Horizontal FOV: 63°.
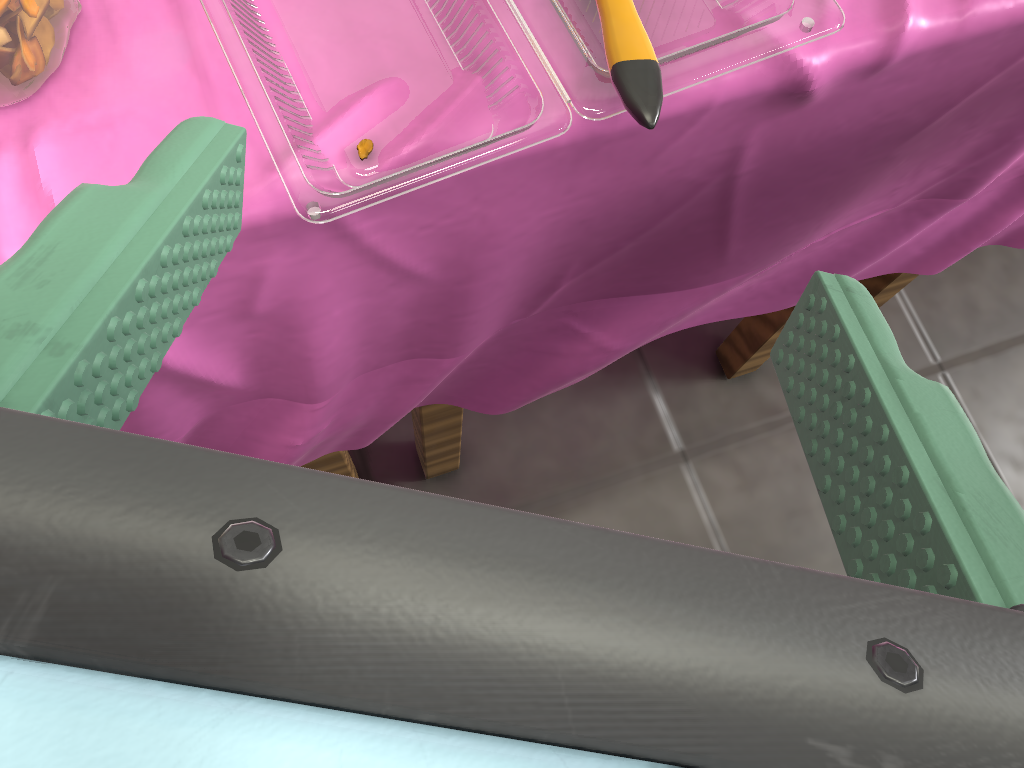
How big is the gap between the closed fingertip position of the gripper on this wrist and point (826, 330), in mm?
53

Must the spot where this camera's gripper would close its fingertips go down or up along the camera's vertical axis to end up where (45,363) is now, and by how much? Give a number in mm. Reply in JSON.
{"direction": "down", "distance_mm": 22}

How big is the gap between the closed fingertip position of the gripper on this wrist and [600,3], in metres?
0.242

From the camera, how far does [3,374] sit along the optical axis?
82 millimetres

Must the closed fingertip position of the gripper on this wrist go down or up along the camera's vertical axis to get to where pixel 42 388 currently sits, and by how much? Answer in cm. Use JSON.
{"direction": "down", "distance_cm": 2.5}

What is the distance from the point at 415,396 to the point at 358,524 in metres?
0.505

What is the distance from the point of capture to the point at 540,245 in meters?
0.457

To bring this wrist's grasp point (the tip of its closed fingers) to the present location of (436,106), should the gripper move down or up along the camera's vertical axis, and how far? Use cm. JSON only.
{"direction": "up", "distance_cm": 9.5}

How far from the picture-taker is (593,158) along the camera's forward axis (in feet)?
1.290

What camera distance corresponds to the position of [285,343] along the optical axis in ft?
1.486

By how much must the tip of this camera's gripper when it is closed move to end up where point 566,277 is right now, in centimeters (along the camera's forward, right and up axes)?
(36.1, 3.0, 4.1)

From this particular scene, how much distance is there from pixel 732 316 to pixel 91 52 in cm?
49.4

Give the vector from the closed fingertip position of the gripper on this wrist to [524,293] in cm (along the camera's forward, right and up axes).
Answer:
(36.4, 0.5, 3.1)

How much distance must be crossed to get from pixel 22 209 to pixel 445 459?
0.696m

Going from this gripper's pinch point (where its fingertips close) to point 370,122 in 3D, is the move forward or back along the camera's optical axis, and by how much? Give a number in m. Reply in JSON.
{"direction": "forward", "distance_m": 0.203}

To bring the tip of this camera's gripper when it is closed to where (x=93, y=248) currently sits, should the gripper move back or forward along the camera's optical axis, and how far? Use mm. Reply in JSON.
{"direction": "back", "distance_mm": 49}

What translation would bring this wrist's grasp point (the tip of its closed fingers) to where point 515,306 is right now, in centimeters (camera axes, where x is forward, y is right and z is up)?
(37.7, -0.1, 2.5)

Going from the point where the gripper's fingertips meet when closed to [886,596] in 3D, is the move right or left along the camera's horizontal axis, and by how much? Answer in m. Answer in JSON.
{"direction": "right", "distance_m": 0.029}

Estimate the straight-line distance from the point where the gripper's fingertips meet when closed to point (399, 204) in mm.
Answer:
233

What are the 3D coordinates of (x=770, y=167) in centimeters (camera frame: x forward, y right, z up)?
(46.7, 14.4, 12.1)
